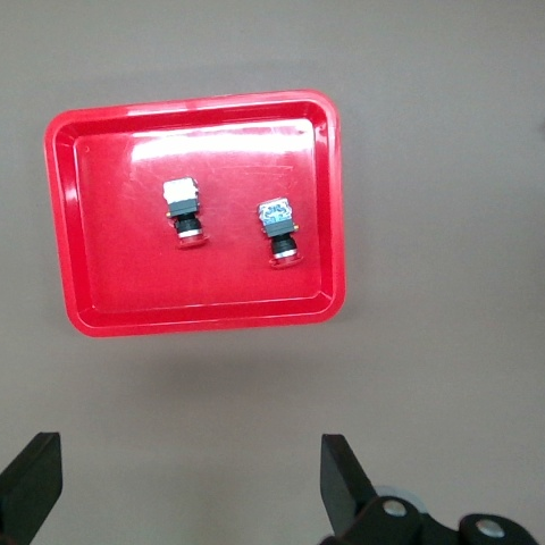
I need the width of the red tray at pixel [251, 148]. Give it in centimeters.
About 33.6 centimeters, judging by the image.
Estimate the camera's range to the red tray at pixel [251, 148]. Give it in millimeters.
About 525 millimeters from the camera.
